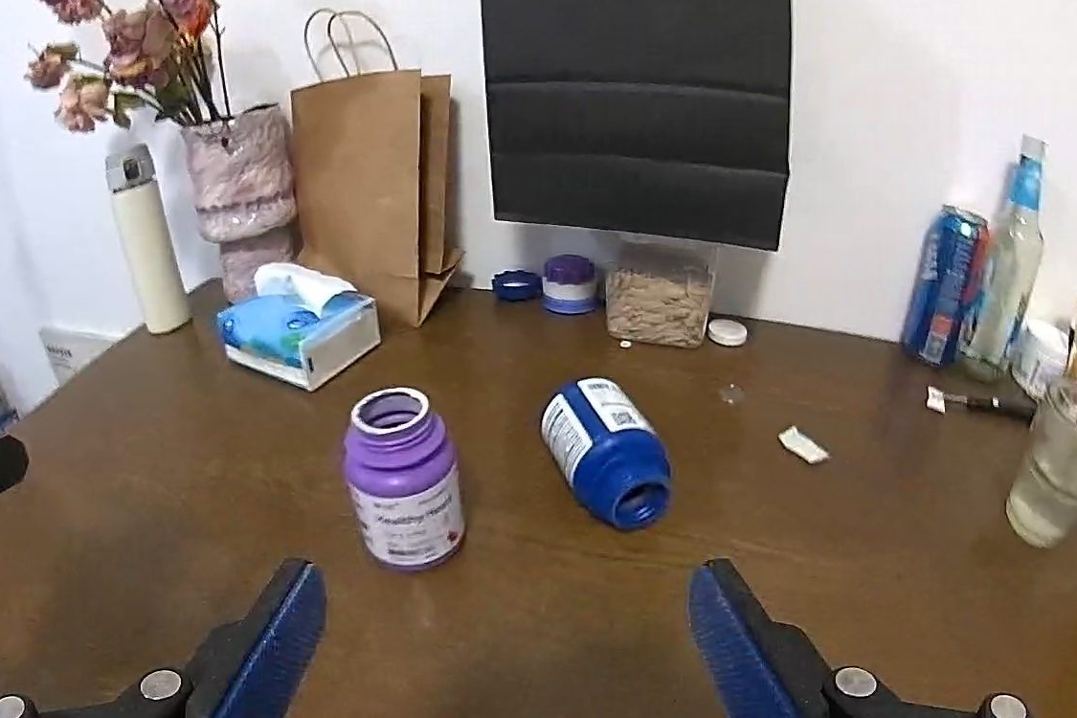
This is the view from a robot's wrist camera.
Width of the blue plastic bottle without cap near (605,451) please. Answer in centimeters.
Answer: 6.2 centimeters
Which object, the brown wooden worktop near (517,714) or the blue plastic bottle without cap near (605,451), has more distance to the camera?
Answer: The blue plastic bottle without cap
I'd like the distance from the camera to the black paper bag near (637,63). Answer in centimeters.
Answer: 38.2 centimeters
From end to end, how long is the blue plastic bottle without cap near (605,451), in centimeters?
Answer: 10.9 centimeters
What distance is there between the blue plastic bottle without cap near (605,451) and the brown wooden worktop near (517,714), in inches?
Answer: 6.3 inches
